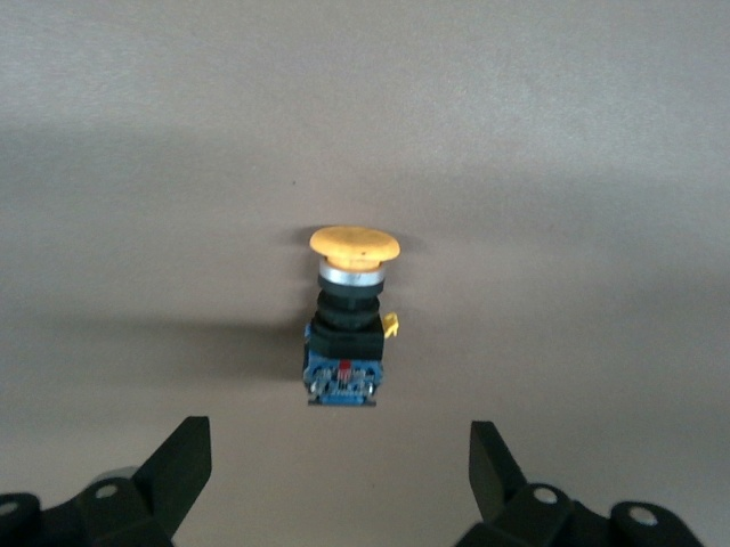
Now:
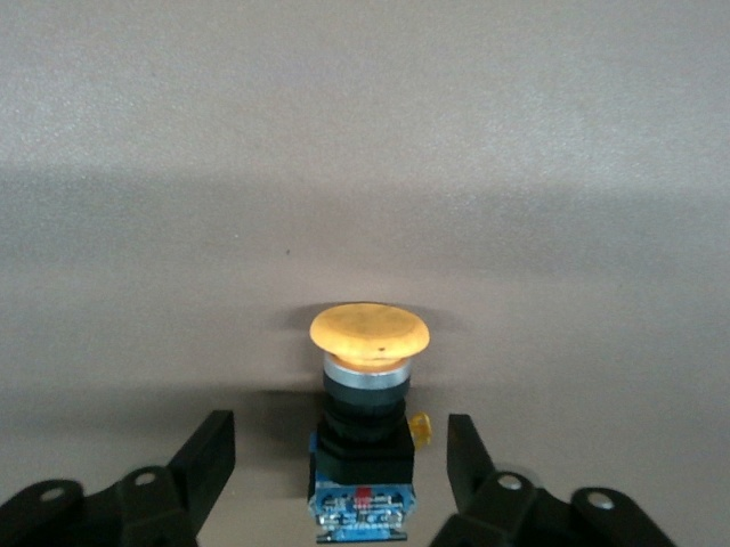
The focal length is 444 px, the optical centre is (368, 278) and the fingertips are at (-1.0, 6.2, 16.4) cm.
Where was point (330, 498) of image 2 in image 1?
[319, 369]
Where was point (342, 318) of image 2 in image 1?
[335, 233]
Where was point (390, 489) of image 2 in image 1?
[365, 365]
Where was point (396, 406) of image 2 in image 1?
[372, 301]
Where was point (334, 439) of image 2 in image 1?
[324, 324]
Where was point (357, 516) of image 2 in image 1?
[339, 385]
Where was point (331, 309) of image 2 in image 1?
[326, 228]
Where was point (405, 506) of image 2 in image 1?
[376, 379]
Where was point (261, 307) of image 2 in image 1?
[269, 226]
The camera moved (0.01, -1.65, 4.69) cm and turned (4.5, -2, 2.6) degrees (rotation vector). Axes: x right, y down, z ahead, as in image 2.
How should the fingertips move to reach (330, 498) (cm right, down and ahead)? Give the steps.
Same point in image 1: (319, 369)
Lens distortion: small
Corrected for the turn = (319, 369) rotated by (-4.5, 2, -2.6) degrees = (339, 407)
Parallax in y = 407 − 498 = -91 px
Pixels from centre = 407 − 278 = 129 px
Depth = (focal length × move down − pixels from centre × move ahead) ÷ parallax = (444 × (-1.65) − 129 × 4.69) ÷ (-91) = (-732.6 − 605.01) ÷ (-91) = -1337.61 ÷ (-91) = 14.7 cm
Right of the camera = (x − centre x) × depth ÷ focal length = (330 − 368) × 14.7 ÷ 444 = -1.3 cm
Down from the camera = (y − centre y) × depth ÷ focal length = (498 − 278) × 14.7 ÷ 444 = 7.3 cm
Offset = (right, down, depth) − fingertips = (-1.3, 7.3, 14.7) − (-1.0, 6.2, 16.4) = (-0.3, 1.1, -1.7) cm
Between the fingers? yes
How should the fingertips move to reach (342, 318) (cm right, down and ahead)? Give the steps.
Same point in image 1: (335, 233)
Lens distortion: small
Corrected for the turn = (335, 233) rotated by (-4.5, 2, -2.6) degrees = (349, 269)
Parallax in y = 269 − 318 = -49 px
Pixels from centre = 269 − 278 = -9 px
Depth = (focal length × move down − pixels from centre × move ahead) ÷ parallax = (444 × (-1.65) − (-9) × 4.69) ÷ (-49) = (-732.6 − (-42.21)) ÷ (-49) = -690.39 ÷ (-49) = 14.1 cm
Right of the camera = (x − centre x) × depth ÷ focal length = (342 − 368) × 14.1 ÷ 444 = -0.8 cm
Down from the camera = (y − centre y) × depth ÷ focal length = (318 − 278) × 14.1 ÷ 444 = 1.3 cm
Offset = (right, down, depth) − fingertips = (-0.8, 1.3, 14.1) − (-1.0, 6.2, 16.4) = (0.2, -4.9, -2.3) cm
Between the fingers? no
